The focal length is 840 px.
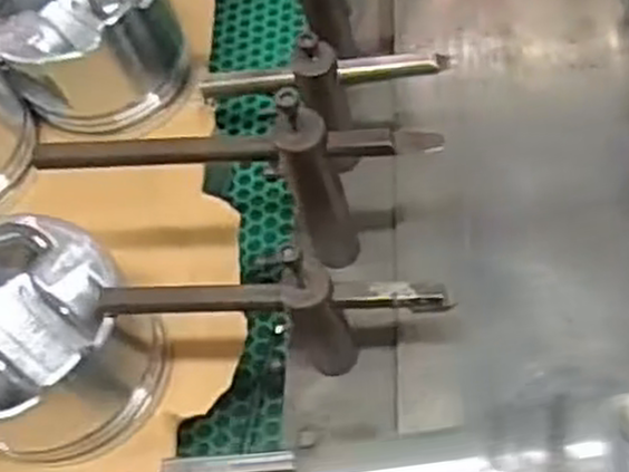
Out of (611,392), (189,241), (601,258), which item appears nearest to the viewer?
(611,392)

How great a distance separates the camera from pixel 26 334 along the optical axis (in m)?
0.457

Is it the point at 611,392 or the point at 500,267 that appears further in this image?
the point at 500,267

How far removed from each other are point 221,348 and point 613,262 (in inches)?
8.51

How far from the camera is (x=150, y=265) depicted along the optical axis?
0.499 metres

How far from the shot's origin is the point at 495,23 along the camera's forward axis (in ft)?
1.686

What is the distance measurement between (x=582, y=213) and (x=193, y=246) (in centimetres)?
22.1

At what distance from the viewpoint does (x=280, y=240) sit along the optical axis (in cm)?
45.5

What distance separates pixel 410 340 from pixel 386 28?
0.720 ft

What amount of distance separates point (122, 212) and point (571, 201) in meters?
0.256

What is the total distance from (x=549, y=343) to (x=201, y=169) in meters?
0.236

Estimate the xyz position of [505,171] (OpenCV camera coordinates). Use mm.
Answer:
(106, -36, 460)

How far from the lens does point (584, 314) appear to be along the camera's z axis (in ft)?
1.352

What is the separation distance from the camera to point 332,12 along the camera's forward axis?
467 millimetres

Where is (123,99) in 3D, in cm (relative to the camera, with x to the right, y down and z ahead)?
(-10.8, -7.9, 52.2)

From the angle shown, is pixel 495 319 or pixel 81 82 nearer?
pixel 495 319

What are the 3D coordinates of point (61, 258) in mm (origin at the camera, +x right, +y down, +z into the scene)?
(-115, 11, 421)

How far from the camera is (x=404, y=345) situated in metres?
0.419

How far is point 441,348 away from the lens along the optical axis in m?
0.412

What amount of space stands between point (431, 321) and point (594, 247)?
0.098m

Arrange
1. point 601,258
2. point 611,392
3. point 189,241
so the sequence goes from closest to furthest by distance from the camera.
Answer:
point 611,392, point 601,258, point 189,241

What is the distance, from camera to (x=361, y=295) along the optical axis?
1.198 feet

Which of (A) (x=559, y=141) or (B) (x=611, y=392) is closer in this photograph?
(B) (x=611, y=392)
